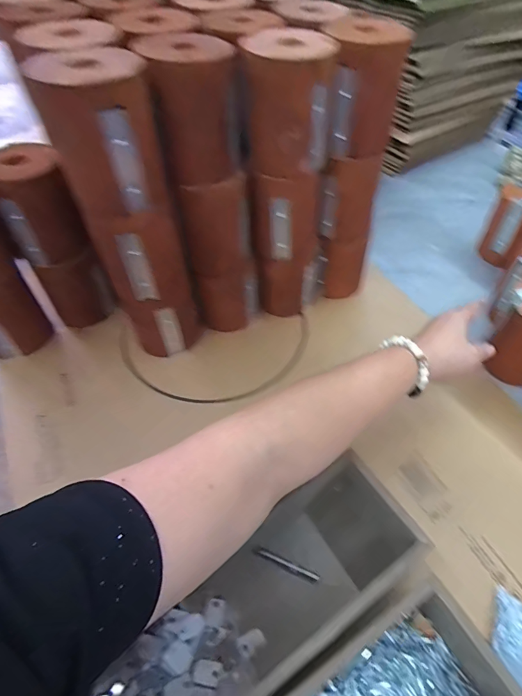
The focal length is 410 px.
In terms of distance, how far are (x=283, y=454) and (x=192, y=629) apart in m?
0.17

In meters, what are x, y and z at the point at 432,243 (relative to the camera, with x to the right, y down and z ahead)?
(0.268, -0.162, 0.619)

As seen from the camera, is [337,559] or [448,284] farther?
[448,284]

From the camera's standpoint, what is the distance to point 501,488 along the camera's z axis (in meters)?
0.42

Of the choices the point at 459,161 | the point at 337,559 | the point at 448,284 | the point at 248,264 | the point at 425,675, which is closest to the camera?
the point at 425,675

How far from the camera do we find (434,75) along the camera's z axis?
65.9 cm

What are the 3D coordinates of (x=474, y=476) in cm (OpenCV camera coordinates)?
(23.2, 13.9, 43.0)

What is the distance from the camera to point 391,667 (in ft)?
0.95

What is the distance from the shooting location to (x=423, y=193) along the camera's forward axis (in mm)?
718

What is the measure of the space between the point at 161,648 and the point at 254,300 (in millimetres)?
356

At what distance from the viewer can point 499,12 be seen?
2.112 feet

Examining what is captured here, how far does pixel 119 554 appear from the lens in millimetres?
191

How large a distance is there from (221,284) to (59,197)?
21.7 centimetres

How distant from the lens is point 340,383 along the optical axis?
12.50 inches

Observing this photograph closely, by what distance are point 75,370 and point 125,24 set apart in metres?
0.36

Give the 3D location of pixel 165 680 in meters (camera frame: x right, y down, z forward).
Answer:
(-0.069, 0.243, 0.308)

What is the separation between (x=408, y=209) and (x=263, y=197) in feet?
1.19

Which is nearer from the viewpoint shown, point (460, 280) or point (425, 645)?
point (425, 645)

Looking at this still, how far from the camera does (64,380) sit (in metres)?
0.49

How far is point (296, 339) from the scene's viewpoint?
0.52 metres

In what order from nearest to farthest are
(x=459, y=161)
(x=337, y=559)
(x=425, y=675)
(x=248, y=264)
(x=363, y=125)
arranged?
(x=425, y=675) < (x=337, y=559) < (x=363, y=125) < (x=248, y=264) < (x=459, y=161)

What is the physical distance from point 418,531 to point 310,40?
1.355 ft

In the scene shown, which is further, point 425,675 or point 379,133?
point 379,133
